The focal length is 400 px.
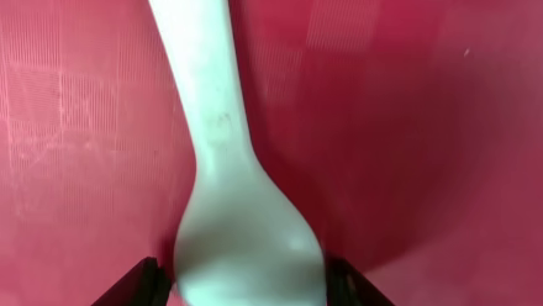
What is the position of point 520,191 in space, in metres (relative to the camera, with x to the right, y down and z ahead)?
(0.054, 0.008, 0.090)

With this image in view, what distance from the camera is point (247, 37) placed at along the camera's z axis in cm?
7.8

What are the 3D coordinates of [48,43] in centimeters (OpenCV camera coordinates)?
(-4.6, -2.3, 7.9)

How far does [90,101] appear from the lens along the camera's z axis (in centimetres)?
8.4

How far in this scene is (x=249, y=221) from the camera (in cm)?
8.9

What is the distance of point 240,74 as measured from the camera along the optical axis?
0.081 m

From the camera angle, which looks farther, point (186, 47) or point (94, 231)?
point (94, 231)

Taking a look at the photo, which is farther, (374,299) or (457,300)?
(457,300)

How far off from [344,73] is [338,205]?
0.098ft

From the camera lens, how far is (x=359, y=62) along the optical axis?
0.262 ft

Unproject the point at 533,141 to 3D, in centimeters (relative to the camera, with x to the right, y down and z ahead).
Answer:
(5.4, -0.3, 8.5)

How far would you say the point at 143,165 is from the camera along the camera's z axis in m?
0.089

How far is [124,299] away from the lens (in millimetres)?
71

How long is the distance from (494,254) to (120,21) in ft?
0.319

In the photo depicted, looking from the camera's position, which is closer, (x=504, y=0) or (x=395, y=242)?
(x=504, y=0)

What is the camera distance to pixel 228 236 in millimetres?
90

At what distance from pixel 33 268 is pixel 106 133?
45 millimetres

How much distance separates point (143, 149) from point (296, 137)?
0.111 ft

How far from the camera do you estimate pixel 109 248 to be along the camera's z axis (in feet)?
0.321

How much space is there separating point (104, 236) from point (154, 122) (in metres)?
0.033
